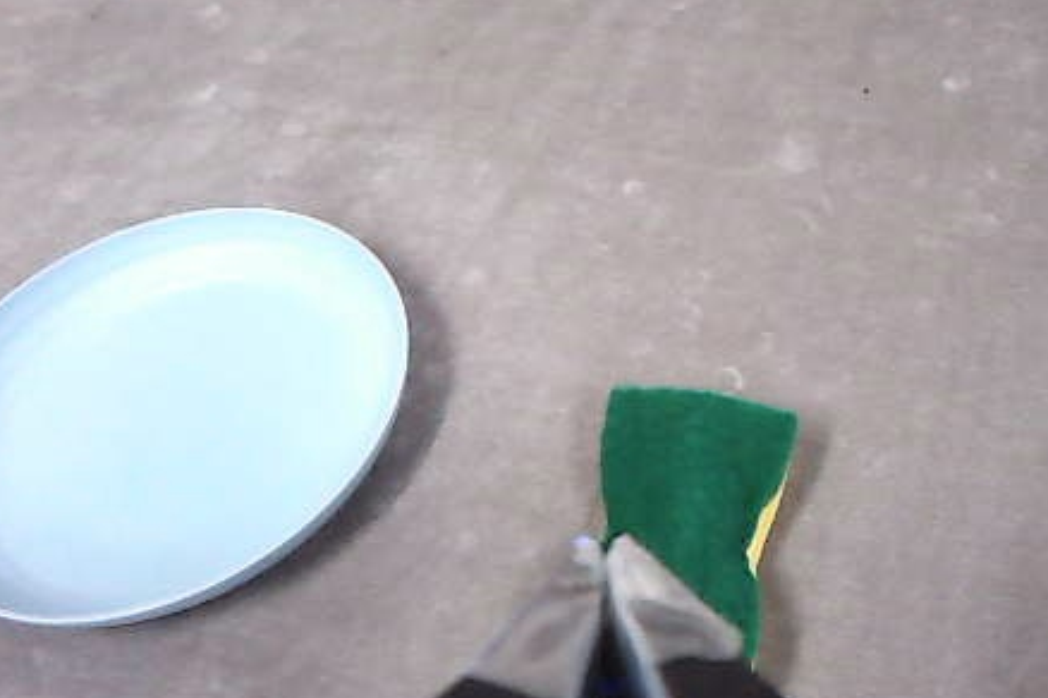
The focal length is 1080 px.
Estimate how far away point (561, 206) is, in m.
0.499
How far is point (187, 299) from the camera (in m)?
0.481
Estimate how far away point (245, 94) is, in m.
0.588
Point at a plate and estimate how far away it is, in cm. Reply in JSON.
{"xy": [156, 405], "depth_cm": 44.4}
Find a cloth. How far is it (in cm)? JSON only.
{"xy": [697, 481], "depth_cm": 35.4}
